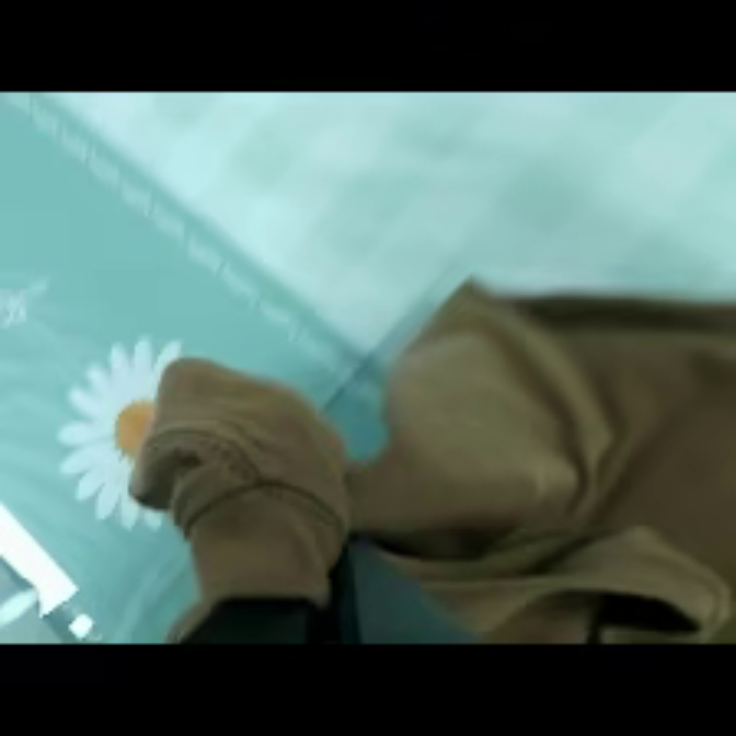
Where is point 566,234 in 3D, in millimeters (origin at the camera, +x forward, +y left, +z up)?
(430, -141, 99)

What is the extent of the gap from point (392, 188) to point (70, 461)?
0.28m

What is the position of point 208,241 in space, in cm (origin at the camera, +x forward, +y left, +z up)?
(51.5, 7.6, 11.5)

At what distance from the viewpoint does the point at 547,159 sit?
444 millimetres

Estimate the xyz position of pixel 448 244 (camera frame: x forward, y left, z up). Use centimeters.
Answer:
(45.5, -7.8, 9.9)

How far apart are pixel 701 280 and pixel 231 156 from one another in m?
0.31

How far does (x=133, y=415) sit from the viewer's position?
19.94 inches

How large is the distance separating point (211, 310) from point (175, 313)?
0.03m

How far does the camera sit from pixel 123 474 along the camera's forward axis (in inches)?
19.68

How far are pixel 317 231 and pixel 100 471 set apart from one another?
0.21m

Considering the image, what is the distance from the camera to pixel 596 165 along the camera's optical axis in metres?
0.43

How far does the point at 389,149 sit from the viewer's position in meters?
0.48

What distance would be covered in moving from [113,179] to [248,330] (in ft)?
0.56

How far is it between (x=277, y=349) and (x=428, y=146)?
160 millimetres

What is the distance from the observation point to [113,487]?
500 millimetres

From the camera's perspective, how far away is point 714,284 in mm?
398

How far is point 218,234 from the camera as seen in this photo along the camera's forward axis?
0.51 metres

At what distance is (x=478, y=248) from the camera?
0.45 metres
